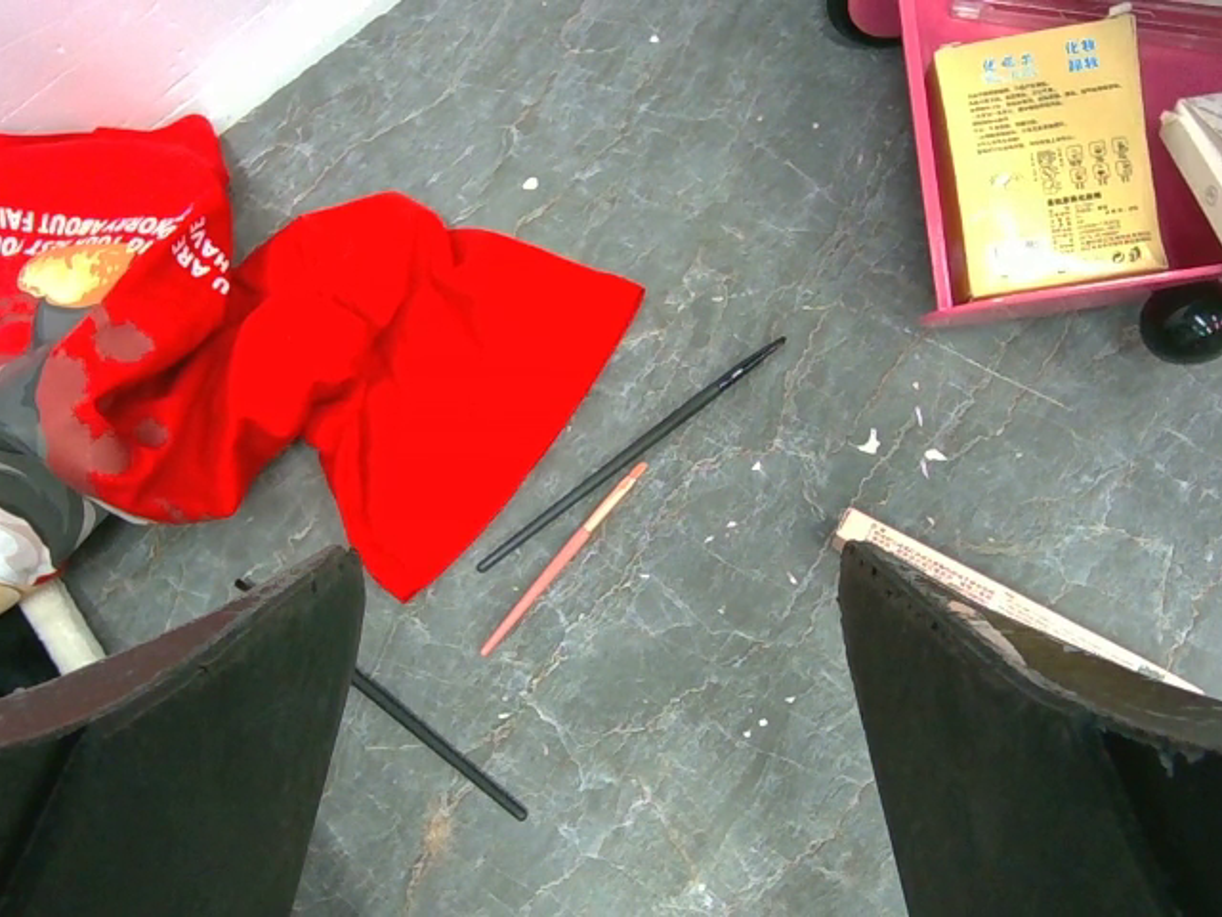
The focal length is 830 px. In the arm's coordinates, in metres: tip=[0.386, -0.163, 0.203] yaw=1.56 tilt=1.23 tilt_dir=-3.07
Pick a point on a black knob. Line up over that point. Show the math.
Black knob: pixel (1194, 314)
Where the gripper would land: (706, 663)
Error right in the picture ≈ 0.176 m
Error up in the picture ≈ 0.106 m
Picture right, in the arm's axes = (cos(yaw), sin(yaw)) = (cos(1.56), sin(1.56)) = (0.011, 1.000)
Picture up, in the arm's axes = (-sin(yaw), cos(yaw)) = (-1.000, 0.011)
Move = error right · picture right + error up · picture up = 0.176 · (0.011, 1.000) + 0.106 · (-1.000, 0.011) = (-0.104, 0.177) m
Goal = tip + move = (0.386, -0.163) + (-0.104, 0.177) = (0.282, 0.014) m
Distance to move = √((-0.104)² + 0.177²) = 0.205 m
Lined up already (within 0.02 m)? 0.205 ≥ 0.02, so no
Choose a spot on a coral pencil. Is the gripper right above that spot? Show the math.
Coral pencil: pixel (587, 530)
Where the gripper would land: (706, 663)
Error right in the picture ≈ -0.046 m
Error up in the picture ≈ 0.055 m
Picture right, in the arm's axes = (cos(yaw), sin(yaw)) = (cos(1.56), sin(1.56)) = (0.011, 1.000)
Picture up, in the arm's axes = (-sin(yaw), cos(yaw)) = (-1.000, 0.011)
Move = error right · picture right + error up · picture up = -0.046 · (0.011, 1.000) + 0.055 · (-1.000, 0.011) = (-0.056, -0.045) m
Goal = tip + move = (0.386, -0.163) + (-0.056, -0.045) = (0.330, -0.208) m
Distance to move = √((-0.056)² + (-0.045)²) = 0.072 m
Lined up (within 0.02 m)? 0.072 ≥ 0.02, so no
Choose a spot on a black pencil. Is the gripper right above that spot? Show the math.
Black pencil: pixel (739, 371)
Where the gripper would land: (706, 663)
Error right in the picture ≈ 0.021 m
Error up in the picture ≈ 0.119 m
Picture right, in the arm's axes = (cos(yaw), sin(yaw)) = (cos(1.56), sin(1.56)) = (0.011, 1.000)
Picture up, in the arm's axes = (-sin(yaw), cos(yaw)) = (-1.000, 0.011)
Move = error right · picture right + error up · picture up = 0.021 · (0.011, 1.000) + 0.119 · (-1.000, 0.011) = (-0.119, 0.022) m
Goal = tip + move = (0.386, -0.163) + (-0.119, 0.022) = (0.267, -0.141) m
Distance to move = √((-0.119)² + 0.022²) = 0.121 m
Lined up (within 0.02 m)? 0.121 ≥ 0.02, so no
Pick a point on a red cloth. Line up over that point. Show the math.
Red cloth: pixel (401, 339)
Where the gripper would land: (706, 663)
Error right in the picture ≈ -0.133 m
Error up in the picture ≈ 0.149 m
Picture right, in the arm's axes = (cos(yaw), sin(yaw)) = (cos(1.56), sin(1.56)) = (0.011, 1.000)
Picture up, in the arm's axes = (-sin(yaw), cos(yaw)) = (-1.000, 0.011)
Move = error right · picture right + error up · picture up = -0.133 · (0.011, 1.000) + 0.149 · (-1.000, 0.011) = (-0.150, -0.131) m
Goal = tip + move = (0.386, -0.163) + (-0.150, -0.131) = (0.236, -0.294) m
Distance to move = √((-0.150)² + (-0.131)²) = 0.199 m
Lined up already (within 0.02 m)? 0.199 ≥ 0.02, so no
